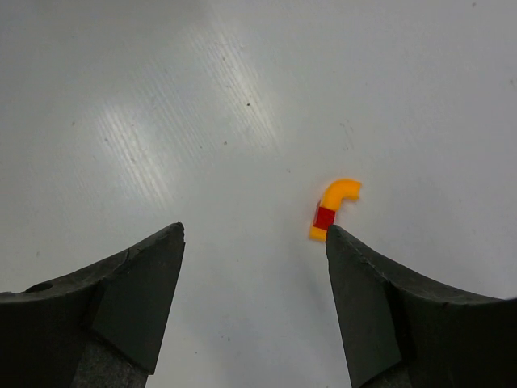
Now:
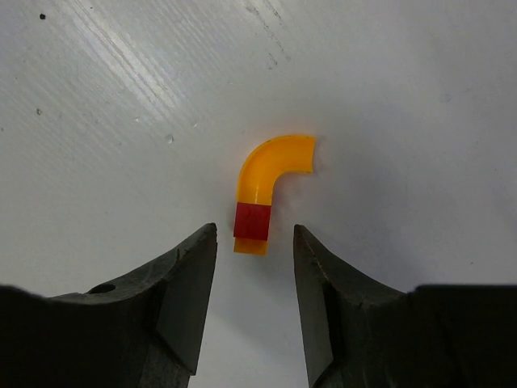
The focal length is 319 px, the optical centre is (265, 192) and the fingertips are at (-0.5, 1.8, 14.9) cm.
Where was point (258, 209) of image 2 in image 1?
[330, 212]
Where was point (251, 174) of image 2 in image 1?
[330, 193]
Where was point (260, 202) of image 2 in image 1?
[332, 208]
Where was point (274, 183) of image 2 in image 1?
[340, 200]
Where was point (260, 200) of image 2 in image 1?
[332, 207]
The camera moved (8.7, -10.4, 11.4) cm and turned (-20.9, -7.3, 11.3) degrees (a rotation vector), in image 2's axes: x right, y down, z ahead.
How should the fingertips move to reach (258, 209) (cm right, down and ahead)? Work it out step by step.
Same point in image 1: (330, 212)
Lens distortion: small
With the camera's turn undone = (330, 212) rotated by (20.9, 7.3, -11.3) degrees = (369, 73)
Shift in y = 73 - 209 = -136 px
Pixels from centre = 73 - 192 = -119 px
Depth = (focal length * move down - pixels from centre * move ahead) / shift = (319 * (-10.4) - (-119) * 11.4) / (-136) = (-3317.6 - (-1356.6)) / (-136) = -1961 / (-136) = 14.4 cm
Right of the camera = (x - centre x) * depth / focal length = (258 - 265) * 14.4 / 319 = -0.3 cm
Down from the camera = (y - centre y) * depth / focal length = (209 - 192) * 14.4 / 319 = 0.8 cm
Offset = (right, down, depth) - fingertips = (-0.3, 0.8, 14.4) - (-0.5, 1.8, 14.9) = (0.2, -1.0, -0.5) cm
Would the fingertips close on that exact spot? maybe
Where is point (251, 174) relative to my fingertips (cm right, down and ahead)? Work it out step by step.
Same point in image 1: (330, 193)
Lens distortion: small
With the camera's turn undone = (330, 193) rotated by (20.9, 7.3, -11.3) degrees = (367, 50)
Shift in y = 50 - 174 = -124 px
Pixels from centre = 50 - 192 = -142 px
Depth = (focal length * move down - pixels from centre * move ahead) / shift = (319 * (-10.4) - (-142) * 11.4) / (-124) = (-3317.6 - (-1618.8)) / (-124) = -1698.8 / (-124) = 13.7 cm
Right of the camera = (x - centre x) * depth / focal length = (251 - 265) * 13.7 / 319 = -0.6 cm
Down from the camera = (y - centre y) * depth / focal length = (174 - 192) * 13.7 / 319 = -0.8 cm
Offset = (right, down, depth) - fingertips = (-0.6, -0.8, 13.7) - (-0.5, 1.8, 14.9) = (-0.1, -2.6, -1.2) cm
Would the fingertips close on that exact spot? no
